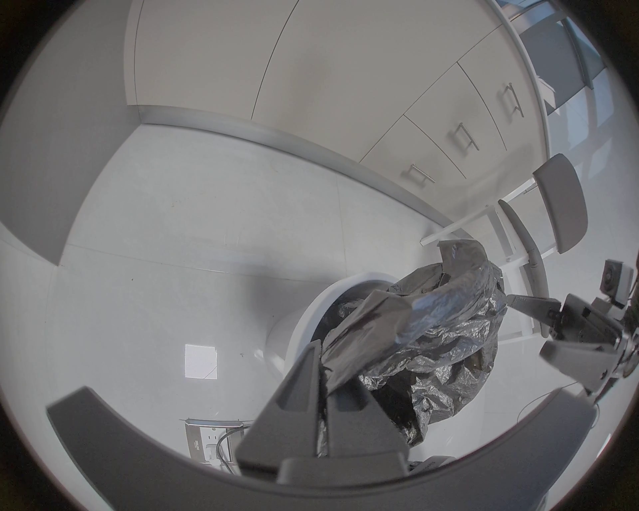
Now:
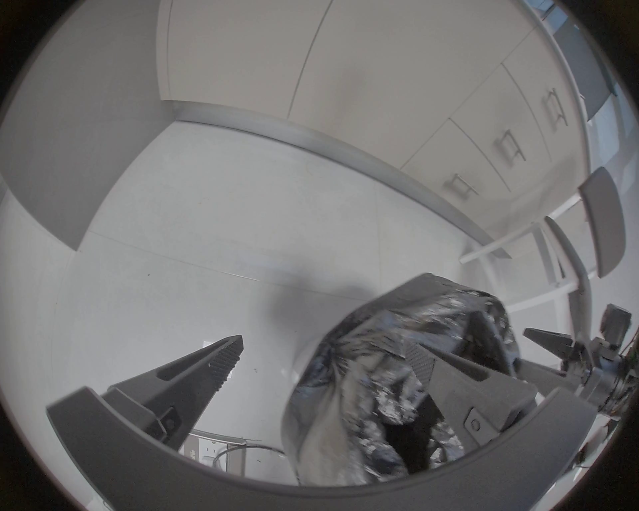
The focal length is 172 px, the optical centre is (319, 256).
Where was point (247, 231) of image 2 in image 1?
[220, 229]
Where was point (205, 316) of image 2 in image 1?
[190, 312]
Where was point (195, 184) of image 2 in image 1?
[166, 188]
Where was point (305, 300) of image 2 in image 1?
[278, 288]
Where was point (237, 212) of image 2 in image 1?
[208, 212]
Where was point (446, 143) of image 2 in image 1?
[401, 136]
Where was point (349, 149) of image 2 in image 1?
[311, 145]
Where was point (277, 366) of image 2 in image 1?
[261, 349]
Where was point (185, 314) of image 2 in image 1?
[171, 313]
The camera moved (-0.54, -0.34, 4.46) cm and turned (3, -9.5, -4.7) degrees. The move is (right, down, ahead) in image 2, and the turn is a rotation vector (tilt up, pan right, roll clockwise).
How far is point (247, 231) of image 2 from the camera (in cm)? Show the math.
Same point in image 1: (220, 229)
Lens distortion: too large to triangulate
Depth ≈ 36.3 cm
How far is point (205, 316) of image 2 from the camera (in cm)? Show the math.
Same point in image 1: (190, 312)
Lens distortion: too large to triangulate
Depth ≈ 27.3 cm
